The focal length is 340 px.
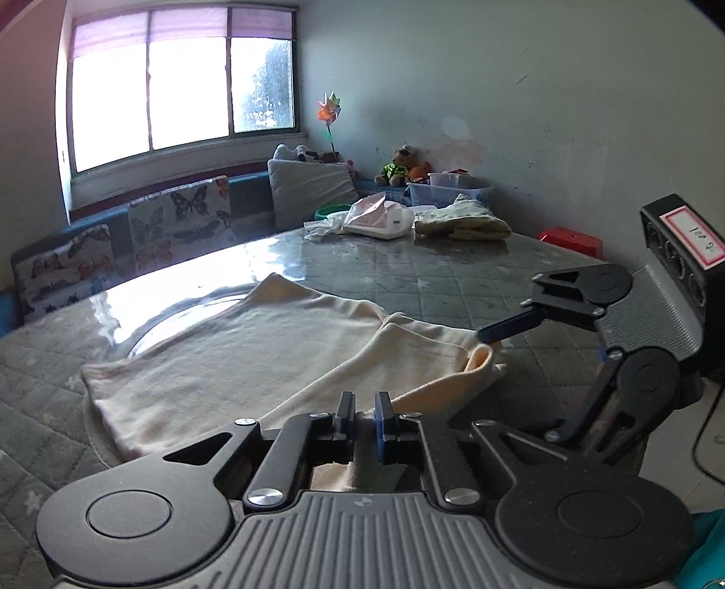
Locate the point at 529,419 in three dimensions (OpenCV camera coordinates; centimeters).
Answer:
(12.1, 7.6, 21.9)

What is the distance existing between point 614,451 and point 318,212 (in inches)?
77.12

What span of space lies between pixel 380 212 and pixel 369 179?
1931 mm

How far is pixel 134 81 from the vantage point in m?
1.658

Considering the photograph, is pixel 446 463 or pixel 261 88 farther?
pixel 261 88

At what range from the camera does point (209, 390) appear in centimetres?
25.9

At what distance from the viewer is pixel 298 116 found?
2723mm

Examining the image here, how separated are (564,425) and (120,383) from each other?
1.191 ft

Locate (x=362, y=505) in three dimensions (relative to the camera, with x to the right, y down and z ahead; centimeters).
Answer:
(0.0, 3.5, 5.6)

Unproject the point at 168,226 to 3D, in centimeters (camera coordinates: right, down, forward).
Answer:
(-104.3, -48.2, 152.9)

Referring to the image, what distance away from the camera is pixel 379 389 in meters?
0.237

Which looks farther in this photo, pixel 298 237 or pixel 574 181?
pixel 574 181

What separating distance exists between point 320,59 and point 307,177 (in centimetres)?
133.6

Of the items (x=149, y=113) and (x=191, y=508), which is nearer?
(x=191, y=508)

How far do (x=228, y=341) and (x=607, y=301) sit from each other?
0.340 meters

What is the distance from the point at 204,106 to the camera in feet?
7.101

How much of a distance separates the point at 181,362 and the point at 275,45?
3.300 meters

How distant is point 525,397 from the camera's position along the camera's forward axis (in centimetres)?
23.9

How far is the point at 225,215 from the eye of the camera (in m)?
1.740

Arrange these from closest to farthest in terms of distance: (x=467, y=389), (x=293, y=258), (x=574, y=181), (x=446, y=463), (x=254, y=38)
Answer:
(x=446, y=463), (x=467, y=389), (x=293, y=258), (x=574, y=181), (x=254, y=38)

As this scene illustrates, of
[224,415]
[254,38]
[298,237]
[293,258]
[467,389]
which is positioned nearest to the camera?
[467,389]

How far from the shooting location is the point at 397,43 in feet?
5.588

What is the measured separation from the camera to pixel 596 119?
1.116 m
